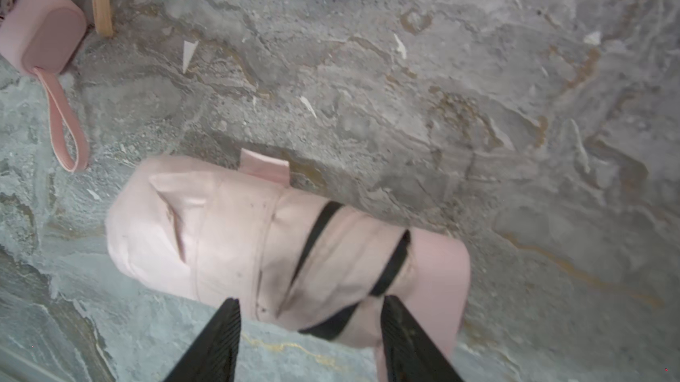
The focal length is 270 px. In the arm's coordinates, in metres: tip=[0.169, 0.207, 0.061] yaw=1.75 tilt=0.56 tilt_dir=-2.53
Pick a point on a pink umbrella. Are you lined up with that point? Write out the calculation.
Pink umbrella: at (234, 239)
Spot straight below the gripper: (323, 299)
Gap right in the picture ≈ -0.036 m
Gap up in the picture ≈ 0.020 m
Picture right, in the arm's axes = (cos(yaw), sin(yaw)) = (cos(1.75), sin(1.75)) = (-0.178, 0.984)
Picture up, in the arm's axes = (-sin(yaw), cos(yaw)) = (-0.984, -0.178)
Move = gap right * picture right + gap up * picture up = -0.036 * (-0.178, 0.984) + 0.020 * (-0.984, -0.178) = (-0.013, -0.039) m
Target = tip + move = (0.169, 0.207) + (-0.013, -0.039) = (0.156, 0.168) m
Length of the move = sqrt((-0.013)^2 + (-0.039)^2) = 0.041 m
Lined up (within 0.02 m)? 0.041 >= 0.02, so no
